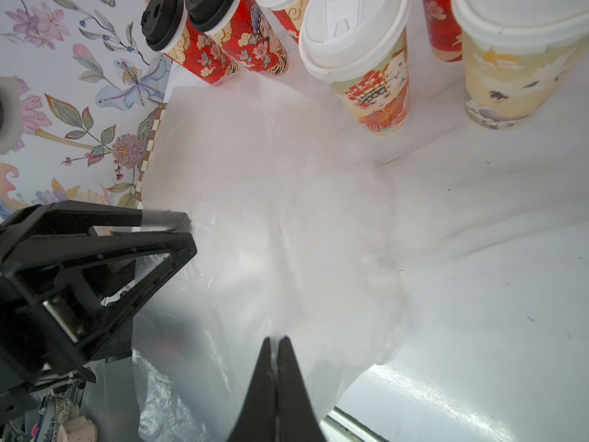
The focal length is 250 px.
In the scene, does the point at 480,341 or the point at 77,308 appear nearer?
the point at 77,308

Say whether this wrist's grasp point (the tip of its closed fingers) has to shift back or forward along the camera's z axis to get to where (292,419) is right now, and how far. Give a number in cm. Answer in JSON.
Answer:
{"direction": "back", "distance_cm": 3.6}

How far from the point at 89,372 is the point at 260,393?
0.861 metres

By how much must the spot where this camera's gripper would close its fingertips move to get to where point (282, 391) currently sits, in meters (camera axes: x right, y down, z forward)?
(0.004, -0.004, -0.028)

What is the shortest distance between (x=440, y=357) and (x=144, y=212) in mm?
320

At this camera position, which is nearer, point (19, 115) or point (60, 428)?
point (19, 115)

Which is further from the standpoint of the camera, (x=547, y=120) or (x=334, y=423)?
(x=334, y=423)

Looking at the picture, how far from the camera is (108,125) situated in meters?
0.611

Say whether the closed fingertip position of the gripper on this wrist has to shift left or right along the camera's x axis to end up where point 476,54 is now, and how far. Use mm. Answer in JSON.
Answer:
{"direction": "right", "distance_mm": 134}

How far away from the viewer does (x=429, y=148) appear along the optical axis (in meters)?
0.313

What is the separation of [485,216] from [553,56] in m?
0.153

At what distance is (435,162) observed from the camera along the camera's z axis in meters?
0.309

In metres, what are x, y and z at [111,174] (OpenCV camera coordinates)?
(-0.506, -0.120, 0.640)

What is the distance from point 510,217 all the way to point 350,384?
9.79 inches

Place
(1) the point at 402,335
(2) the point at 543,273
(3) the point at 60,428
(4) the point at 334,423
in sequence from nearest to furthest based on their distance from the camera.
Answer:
(2) the point at 543,273, (1) the point at 402,335, (4) the point at 334,423, (3) the point at 60,428

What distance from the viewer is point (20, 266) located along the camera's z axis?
0.295 feet

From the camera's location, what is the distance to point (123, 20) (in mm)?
592

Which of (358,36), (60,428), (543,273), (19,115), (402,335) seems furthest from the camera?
(60,428)

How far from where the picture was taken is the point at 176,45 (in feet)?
1.222

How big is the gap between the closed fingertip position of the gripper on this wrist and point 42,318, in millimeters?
101

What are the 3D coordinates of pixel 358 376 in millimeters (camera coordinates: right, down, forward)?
(77, 178, 318)

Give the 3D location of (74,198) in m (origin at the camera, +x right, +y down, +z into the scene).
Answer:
(-0.559, -0.053, 0.580)

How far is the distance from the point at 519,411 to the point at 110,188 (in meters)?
0.855

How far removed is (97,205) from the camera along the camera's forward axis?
144mm

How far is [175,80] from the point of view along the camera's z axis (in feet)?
2.062

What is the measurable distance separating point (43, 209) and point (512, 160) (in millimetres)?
401

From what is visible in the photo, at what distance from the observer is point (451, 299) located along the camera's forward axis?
28.6 centimetres
